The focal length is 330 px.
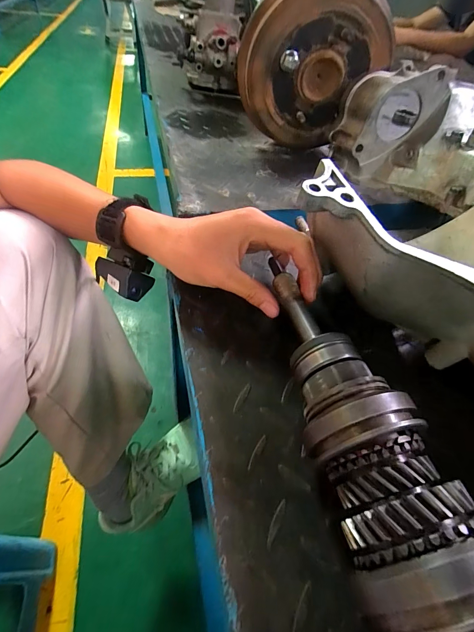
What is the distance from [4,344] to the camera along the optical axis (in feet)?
1.108

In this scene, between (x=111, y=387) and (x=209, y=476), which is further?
(x=111, y=387)

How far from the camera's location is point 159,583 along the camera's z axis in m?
0.723

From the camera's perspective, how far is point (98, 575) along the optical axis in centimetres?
74.3

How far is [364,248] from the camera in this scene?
21.3cm

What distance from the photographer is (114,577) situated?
73.8 cm

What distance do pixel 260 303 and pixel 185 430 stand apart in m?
0.398

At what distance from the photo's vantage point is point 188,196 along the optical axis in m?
0.419

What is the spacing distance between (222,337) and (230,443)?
3.51 inches

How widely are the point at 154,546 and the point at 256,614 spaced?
2.275 ft

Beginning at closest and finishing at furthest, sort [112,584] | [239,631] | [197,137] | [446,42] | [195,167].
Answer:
[239,631] < [195,167] < [197,137] < [112,584] < [446,42]

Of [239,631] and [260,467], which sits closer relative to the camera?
[239,631]

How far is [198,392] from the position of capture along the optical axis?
259mm

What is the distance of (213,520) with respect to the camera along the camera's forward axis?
0.692 feet

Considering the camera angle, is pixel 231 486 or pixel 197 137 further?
pixel 197 137

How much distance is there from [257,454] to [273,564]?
58 mm

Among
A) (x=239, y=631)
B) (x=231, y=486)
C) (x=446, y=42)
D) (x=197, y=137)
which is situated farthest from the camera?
(x=446, y=42)

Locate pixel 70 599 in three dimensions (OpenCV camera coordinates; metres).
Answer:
(-0.332, 0.557, 0.697)

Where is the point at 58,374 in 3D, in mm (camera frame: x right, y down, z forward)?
(-215, 67, 395)

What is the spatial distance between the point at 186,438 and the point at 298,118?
55.9cm

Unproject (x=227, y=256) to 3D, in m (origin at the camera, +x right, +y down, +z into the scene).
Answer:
(-0.008, -0.049, 0.262)

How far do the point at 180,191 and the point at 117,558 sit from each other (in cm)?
78.7

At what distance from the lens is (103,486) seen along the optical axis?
1.727 feet
